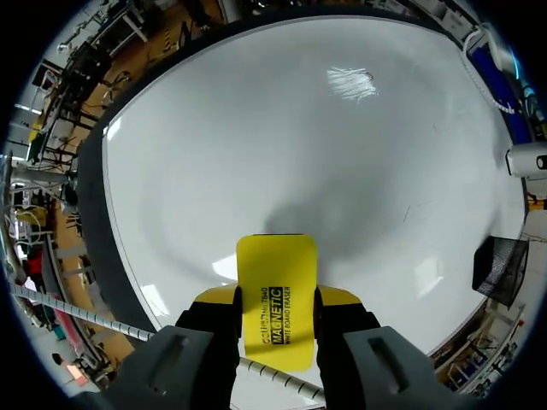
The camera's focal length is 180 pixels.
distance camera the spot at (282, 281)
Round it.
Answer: approx. 9 cm
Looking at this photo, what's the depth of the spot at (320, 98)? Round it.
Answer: approx. 16 cm
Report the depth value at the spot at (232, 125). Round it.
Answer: approx. 16 cm
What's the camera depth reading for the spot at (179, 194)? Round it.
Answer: approx. 17 cm
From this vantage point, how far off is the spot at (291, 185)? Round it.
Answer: approx. 16 cm
